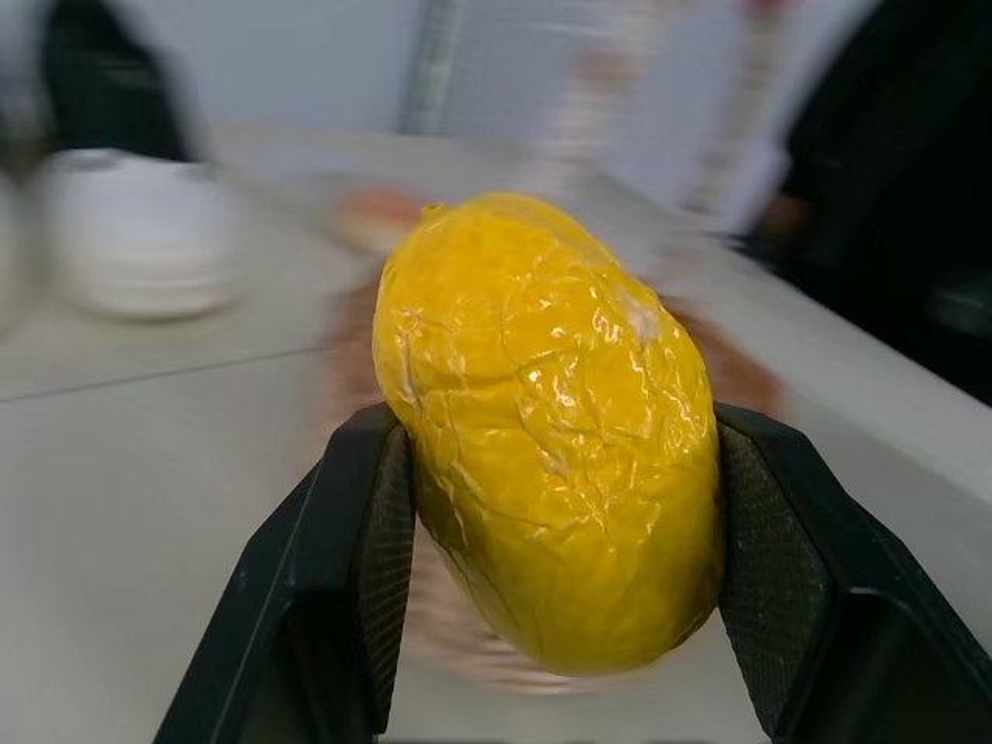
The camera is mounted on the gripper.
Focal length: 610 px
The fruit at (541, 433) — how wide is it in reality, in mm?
43 mm
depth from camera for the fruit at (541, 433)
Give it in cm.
7.6 cm
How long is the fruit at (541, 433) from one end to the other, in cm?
6.8 cm
